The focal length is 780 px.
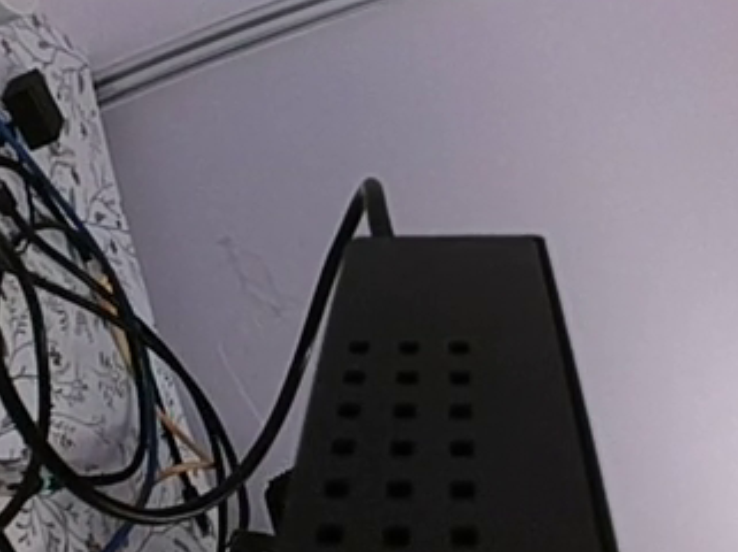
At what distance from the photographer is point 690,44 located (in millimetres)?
791

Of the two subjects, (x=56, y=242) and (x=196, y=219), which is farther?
(x=196, y=219)

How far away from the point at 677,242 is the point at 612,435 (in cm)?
21.0

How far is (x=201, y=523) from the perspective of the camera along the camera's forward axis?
61.7 cm

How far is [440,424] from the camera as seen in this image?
71 millimetres

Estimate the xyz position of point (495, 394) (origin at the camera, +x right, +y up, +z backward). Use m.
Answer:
(0.012, -0.011, -0.074)

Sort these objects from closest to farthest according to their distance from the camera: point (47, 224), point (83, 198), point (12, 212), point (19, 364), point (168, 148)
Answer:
point (19, 364) → point (12, 212) → point (47, 224) → point (83, 198) → point (168, 148)

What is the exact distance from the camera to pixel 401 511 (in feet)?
0.205

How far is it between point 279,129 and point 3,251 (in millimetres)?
424

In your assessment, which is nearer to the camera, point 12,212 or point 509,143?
point 12,212

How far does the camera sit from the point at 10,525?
361 millimetres

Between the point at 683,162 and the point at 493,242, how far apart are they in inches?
29.81

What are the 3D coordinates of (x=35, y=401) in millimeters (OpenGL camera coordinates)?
(-201, -75, -439)

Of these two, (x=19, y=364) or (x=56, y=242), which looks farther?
(x=56, y=242)

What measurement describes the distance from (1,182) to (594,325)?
0.556m

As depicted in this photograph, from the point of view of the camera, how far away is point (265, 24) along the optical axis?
80.1 centimetres

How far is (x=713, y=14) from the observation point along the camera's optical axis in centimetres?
79.5

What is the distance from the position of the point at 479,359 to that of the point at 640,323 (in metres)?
0.728

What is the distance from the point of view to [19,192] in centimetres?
50.3

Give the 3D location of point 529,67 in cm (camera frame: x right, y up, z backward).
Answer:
(16.9, 22.0, -79.6)

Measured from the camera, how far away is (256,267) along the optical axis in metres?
0.787

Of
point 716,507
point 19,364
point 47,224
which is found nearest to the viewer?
point 19,364

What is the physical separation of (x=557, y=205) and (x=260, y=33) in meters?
0.361
